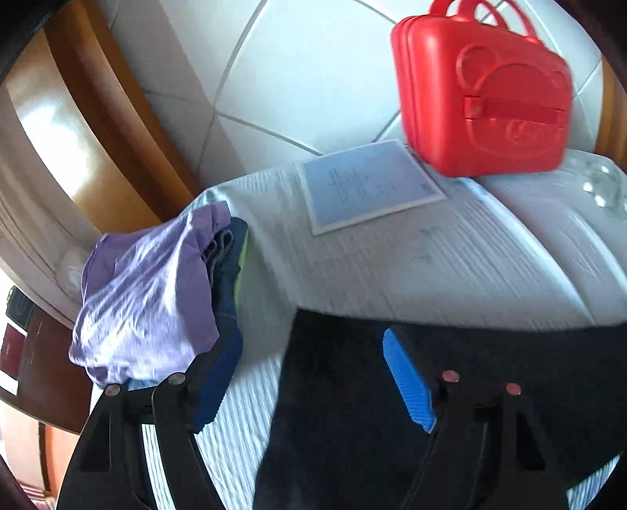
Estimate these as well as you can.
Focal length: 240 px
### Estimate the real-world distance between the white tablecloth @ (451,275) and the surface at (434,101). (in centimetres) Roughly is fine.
Approximately 20 centimetres.

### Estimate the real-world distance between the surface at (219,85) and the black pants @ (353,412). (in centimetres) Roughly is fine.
Approximately 66 centimetres.

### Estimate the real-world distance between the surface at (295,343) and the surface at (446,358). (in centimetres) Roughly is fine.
Approximately 14 centimetres.

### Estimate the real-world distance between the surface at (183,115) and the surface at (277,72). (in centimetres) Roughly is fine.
Approximately 27 centimetres.

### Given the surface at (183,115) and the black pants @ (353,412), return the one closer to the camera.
The black pants @ (353,412) is nearer.

